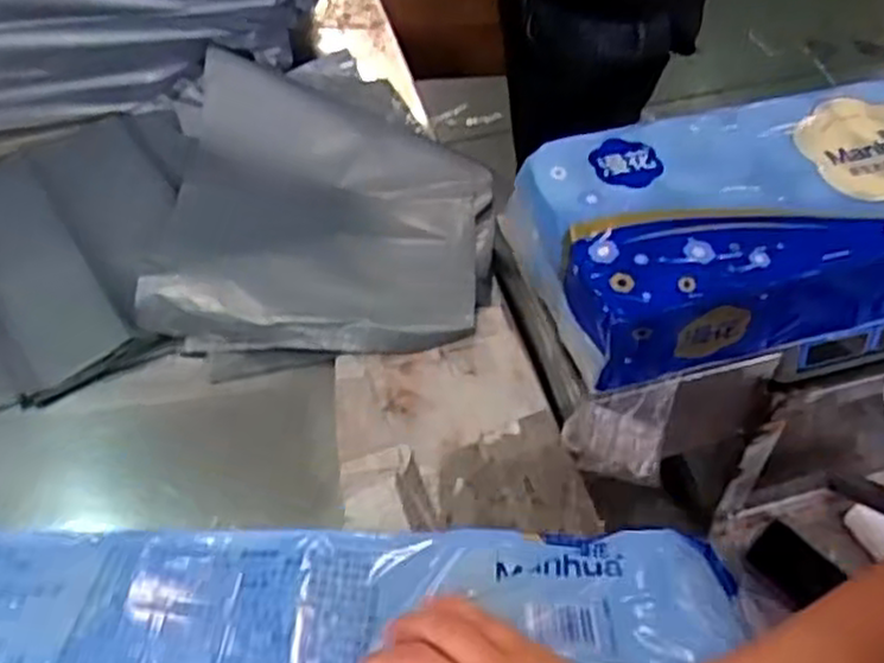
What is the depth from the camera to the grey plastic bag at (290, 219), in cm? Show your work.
Edges: (137, 277), (477, 275)
Physical size across the line of sight: about 37.9 cm
Apparent size = sqrt((477 - 137)^2 + (277 - 275)^2) = 340 px
Focal length: about 830 px
Distance from the camera = focal length * physical size / apparent size = 830 * 37.9 / 340 = 92.5 cm
